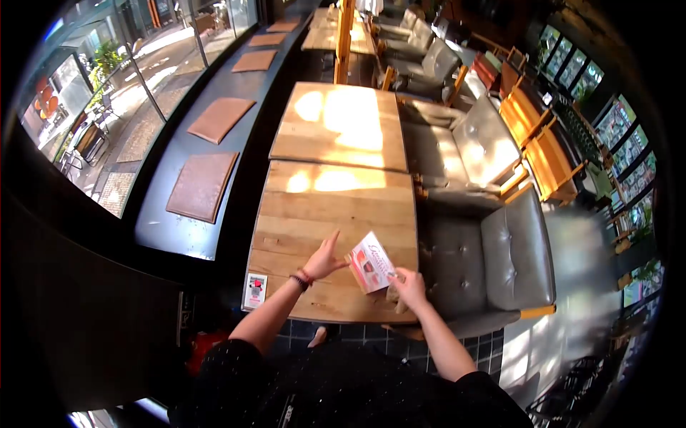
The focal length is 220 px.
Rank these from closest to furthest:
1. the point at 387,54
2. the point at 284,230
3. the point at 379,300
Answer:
1. the point at 379,300
2. the point at 284,230
3. the point at 387,54

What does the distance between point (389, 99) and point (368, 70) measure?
2132mm

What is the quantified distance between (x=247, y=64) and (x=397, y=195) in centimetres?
184.0

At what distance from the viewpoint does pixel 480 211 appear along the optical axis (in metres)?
1.029

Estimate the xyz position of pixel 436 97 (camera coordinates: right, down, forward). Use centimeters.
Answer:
(92.0, -102.4, 164.4)

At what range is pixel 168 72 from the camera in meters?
2.533

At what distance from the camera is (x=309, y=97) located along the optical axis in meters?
1.087

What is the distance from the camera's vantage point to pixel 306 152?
90.1 centimetres

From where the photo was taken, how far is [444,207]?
1011mm

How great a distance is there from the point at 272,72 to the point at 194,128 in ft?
2.685

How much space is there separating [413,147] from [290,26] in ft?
7.949

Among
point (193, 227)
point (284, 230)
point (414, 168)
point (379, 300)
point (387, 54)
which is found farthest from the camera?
point (387, 54)

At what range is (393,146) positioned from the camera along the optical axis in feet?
3.125

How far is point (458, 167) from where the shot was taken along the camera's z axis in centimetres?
117.3

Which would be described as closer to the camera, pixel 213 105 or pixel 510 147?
pixel 510 147

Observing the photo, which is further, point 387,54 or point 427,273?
point 387,54

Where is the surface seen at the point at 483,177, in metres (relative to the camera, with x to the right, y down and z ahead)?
(0.875, -0.196, 1.062)

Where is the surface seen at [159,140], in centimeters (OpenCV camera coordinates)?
(-120.2, -48.8, 110.3)

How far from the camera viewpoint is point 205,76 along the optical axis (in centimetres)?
145.0

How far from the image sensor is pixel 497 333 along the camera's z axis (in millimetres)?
1170

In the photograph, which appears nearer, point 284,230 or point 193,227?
point 284,230

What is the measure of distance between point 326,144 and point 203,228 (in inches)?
28.50

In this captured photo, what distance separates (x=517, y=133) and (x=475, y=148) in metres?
1.594
